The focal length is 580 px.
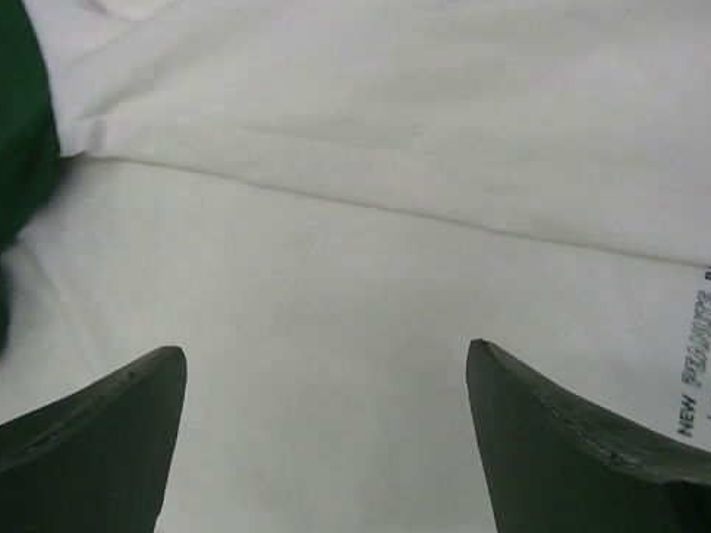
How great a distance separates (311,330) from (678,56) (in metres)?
0.175

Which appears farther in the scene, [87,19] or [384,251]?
[87,19]

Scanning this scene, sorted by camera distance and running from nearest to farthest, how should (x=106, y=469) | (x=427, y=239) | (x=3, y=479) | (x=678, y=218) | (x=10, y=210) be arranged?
(x=3, y=479) → (x=106, y=469) → (x=678, y=218) → (x=427, y=239) → (x=10, y=210)

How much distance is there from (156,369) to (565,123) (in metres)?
0.175

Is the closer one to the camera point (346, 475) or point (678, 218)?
point (678, 218)

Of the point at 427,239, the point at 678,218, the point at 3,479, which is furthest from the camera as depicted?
the point at 427,239

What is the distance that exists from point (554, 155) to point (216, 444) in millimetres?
189

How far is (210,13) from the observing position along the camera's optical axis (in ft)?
0.904

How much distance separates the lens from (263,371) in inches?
10.00

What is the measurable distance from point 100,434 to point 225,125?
197mm

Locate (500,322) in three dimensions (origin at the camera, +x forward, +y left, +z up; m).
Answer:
(0.229, -0.057, -0.022)

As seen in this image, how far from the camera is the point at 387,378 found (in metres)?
0.240

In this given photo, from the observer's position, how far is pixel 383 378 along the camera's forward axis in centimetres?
24.0

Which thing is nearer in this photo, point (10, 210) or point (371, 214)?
point (371, 214)

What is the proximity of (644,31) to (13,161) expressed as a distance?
0.273 meters

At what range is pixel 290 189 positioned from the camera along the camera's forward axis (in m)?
0.255

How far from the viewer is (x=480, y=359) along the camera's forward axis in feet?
0.460

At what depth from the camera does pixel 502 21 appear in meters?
0.231

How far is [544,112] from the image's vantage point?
0.740ft

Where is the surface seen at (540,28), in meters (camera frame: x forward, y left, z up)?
(0.228, -0.072, 0.093)

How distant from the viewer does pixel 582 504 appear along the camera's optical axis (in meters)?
0.079

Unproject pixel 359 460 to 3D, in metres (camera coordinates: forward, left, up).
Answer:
(0.241, -0.002, -0.081)

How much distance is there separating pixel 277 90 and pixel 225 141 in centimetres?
3.3
